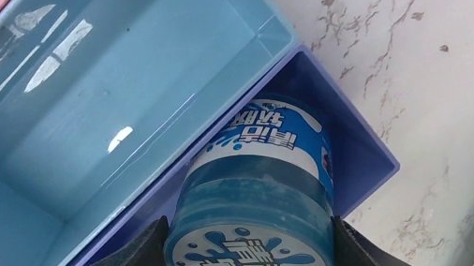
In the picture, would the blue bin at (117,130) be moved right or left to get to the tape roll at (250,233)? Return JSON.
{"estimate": "right"}
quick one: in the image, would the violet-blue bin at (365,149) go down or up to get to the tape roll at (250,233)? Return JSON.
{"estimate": "down"}
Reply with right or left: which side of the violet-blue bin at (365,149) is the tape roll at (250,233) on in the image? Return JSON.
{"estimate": "left"}
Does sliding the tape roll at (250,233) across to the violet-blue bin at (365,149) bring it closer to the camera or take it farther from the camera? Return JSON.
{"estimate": "farther"}
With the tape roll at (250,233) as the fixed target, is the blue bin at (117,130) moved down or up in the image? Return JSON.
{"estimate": "down"}
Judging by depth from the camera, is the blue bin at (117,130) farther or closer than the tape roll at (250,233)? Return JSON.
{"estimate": "farther"}
